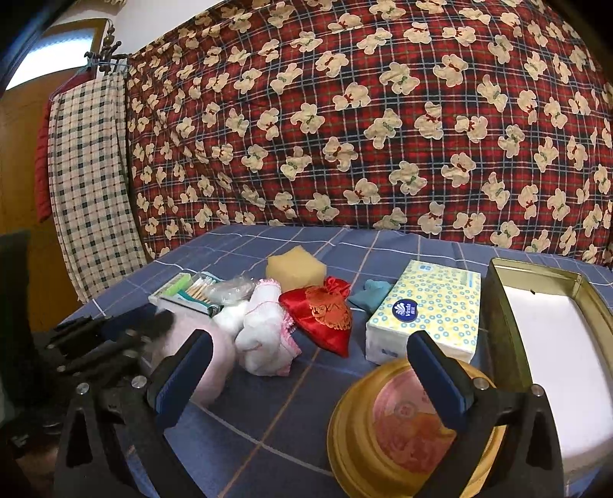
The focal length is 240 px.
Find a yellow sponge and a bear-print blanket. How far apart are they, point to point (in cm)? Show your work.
Yellow sponge: at (295, 268), depth ≈ 29.2 cm
Bear-print blanket: at (345, 134), depth ≈ 41.3 cm
Offset in the image plane ≈ 27.6 cm
Depth offset = 41.3 - 29.2 = 12.1 cm
Straight-line distance = √(offset in the image plane² + depth offset²) = √(27.6² + 12.1²) = 30.1 cm
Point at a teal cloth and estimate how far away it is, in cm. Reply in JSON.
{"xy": [370, 297], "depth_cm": 26.2}
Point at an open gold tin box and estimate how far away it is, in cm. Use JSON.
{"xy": [502, 299], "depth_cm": 18.1}
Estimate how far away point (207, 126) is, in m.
0.517
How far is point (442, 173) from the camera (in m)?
0.385
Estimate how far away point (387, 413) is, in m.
0.104
